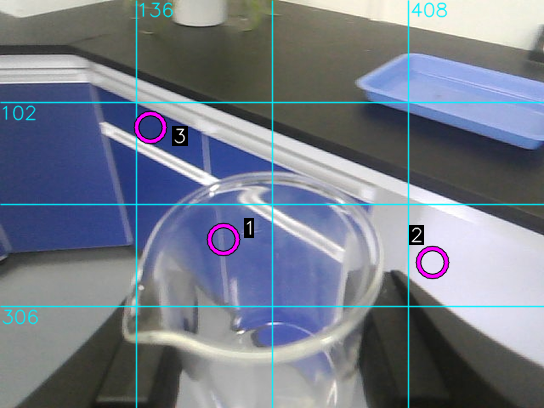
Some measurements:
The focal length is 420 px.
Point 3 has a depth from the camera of 1.028 metres.
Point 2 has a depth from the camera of 0.767 metres.
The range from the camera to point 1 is 0.133 metres.
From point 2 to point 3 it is 0.703 metres.
